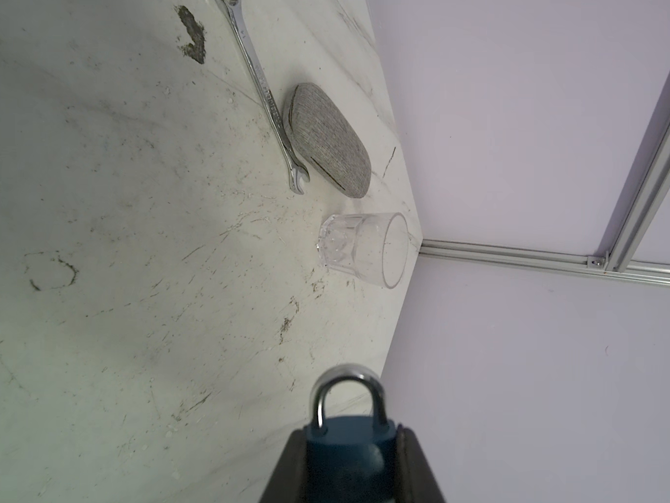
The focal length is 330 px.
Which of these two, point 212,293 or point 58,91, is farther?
point 212,293

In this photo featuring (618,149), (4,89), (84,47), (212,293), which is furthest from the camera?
(618,149)

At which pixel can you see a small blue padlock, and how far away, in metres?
(347, 472), 0.076 metres

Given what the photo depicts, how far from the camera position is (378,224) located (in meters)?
0.36

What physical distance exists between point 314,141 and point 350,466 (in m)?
0.29

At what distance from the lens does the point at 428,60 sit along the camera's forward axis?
0.48m

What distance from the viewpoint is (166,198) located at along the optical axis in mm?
237

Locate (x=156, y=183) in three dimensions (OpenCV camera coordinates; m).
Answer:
(-0.119, -0.042, 0.230)

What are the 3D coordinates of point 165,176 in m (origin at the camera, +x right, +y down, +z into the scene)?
(-0.115, -0.048, 0.235)

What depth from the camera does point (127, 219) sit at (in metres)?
0.22

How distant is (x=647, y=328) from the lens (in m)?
0.57

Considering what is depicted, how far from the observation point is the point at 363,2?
435mm

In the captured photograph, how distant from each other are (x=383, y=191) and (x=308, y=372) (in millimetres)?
298

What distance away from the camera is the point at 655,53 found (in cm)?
37.3

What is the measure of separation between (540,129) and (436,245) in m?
0.35

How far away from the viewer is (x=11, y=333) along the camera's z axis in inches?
6.89

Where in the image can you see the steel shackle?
(347, 388)

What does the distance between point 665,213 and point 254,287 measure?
2.119 ft

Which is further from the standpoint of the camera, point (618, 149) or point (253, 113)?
point (618, 149)
